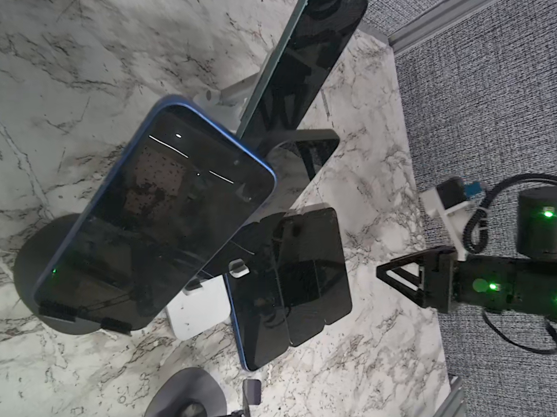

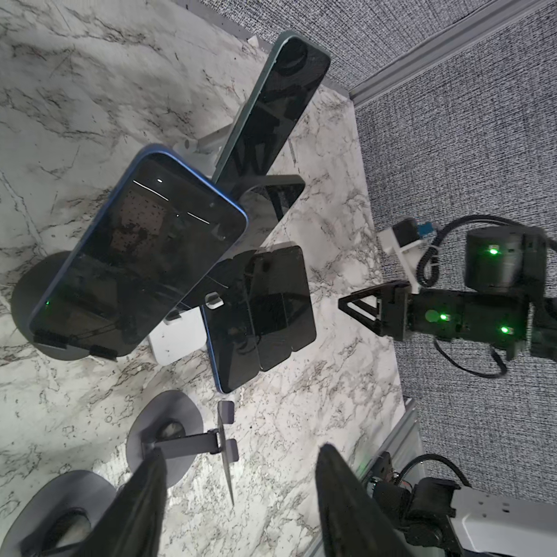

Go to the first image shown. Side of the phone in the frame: left.
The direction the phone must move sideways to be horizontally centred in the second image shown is right.
